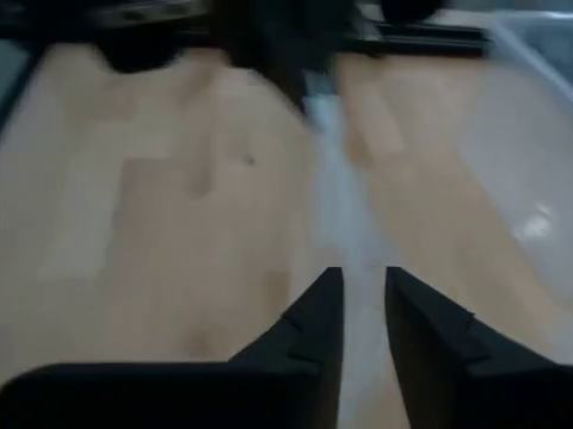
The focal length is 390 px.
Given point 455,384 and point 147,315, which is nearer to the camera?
point 455,384

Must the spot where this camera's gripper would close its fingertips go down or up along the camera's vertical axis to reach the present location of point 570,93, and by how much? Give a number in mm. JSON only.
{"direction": "up", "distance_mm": 107}

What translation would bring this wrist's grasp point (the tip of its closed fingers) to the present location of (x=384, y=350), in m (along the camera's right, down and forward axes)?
(0.052, 0.083, 0.177)

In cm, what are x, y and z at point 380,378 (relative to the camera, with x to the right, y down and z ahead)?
(6.7, 11.7, 27.1)

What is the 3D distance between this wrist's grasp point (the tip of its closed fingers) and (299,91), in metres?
0.095

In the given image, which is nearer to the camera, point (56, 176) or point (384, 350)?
point (384, 350)

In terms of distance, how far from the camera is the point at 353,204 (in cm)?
37.9

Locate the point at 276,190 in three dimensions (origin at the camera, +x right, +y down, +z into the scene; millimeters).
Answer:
(-9, -24, 384)

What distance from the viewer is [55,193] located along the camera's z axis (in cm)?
36.6

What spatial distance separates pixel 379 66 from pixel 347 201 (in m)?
0.280

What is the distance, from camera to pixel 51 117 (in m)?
0.435

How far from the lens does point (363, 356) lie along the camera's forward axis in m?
0.280

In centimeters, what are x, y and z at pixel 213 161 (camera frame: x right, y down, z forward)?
(-7.3, -5.4, 40.5)

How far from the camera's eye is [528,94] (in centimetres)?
30.9

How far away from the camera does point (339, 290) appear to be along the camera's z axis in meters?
0.088

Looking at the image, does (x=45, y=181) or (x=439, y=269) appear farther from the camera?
(x=45, y=181)

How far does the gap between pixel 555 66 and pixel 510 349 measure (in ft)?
1.469

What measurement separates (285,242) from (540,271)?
237mm

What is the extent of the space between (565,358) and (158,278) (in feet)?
1.076

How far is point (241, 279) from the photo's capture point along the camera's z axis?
0.318 meters

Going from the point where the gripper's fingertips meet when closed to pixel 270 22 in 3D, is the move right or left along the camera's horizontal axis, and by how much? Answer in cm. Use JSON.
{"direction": "left", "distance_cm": 2.8}

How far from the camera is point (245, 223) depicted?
35.5 centimetres

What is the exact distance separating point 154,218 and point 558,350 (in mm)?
354

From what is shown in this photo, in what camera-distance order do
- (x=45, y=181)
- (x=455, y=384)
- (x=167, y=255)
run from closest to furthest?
(x=455, y=384)
(x=167, y=255)
(x=45, y=181)

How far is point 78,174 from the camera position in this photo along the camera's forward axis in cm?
38.3

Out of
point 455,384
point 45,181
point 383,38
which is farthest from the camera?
point 383,38

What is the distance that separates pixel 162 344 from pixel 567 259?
368mm
